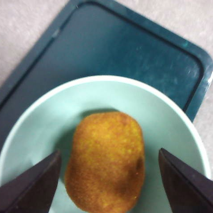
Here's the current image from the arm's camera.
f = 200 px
TCP correction for the orange-brown fruit near (106, 160): Left: 0.4 cm; down: 0.6 cm.
offset to the mint-teal bowl near (169, 111), gripper frame: Right: 3.8 cm; up: 2.2 cm; forward: 1.8 cm.
